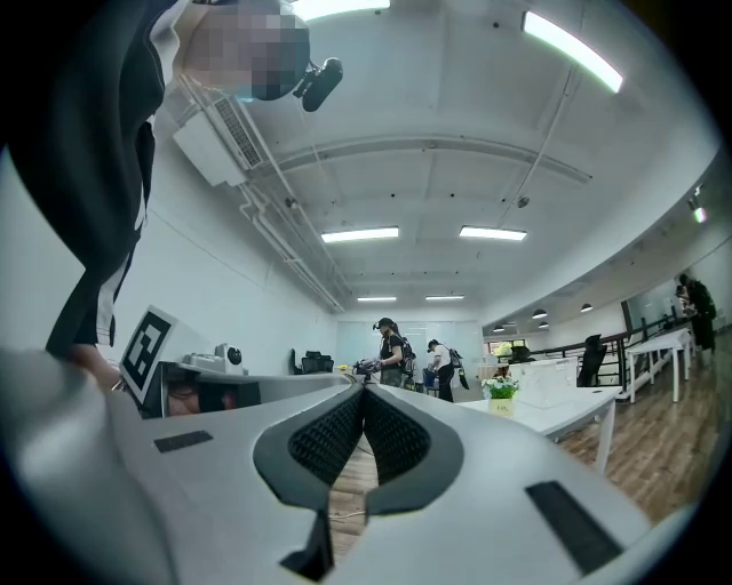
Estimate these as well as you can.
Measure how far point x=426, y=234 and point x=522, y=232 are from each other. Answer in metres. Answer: 1.94
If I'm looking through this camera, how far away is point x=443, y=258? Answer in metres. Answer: 4.45
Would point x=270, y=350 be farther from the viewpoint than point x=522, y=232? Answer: Yes.
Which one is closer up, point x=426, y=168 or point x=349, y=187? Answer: point x=426, y=168
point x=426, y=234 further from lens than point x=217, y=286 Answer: Yes.
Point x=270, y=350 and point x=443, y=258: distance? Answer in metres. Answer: 4.71
